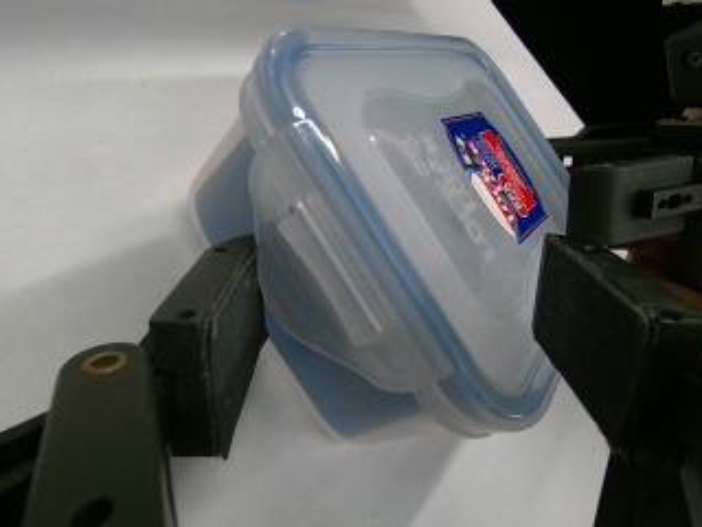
Input: Which is farther from the spot the photo was taken from, the surface at (382, 104) or the surface at (145, 499)?
Output: the surface at (382, 104)
Input: What is the distance between the camera and the surface at (604, 211)?
Output: about 13.6 cm
Input: I want to know how far the surface at (428, 205) is from the camera.
Output: about 9.9 cm
Input: Camera-to-surface at (95, 104) range?
Output: about 12.2 cm
Input: Judging from the image, how far is the surface at (95, 104) from the surface at (604, 211)?
Output: about 14.2 cm
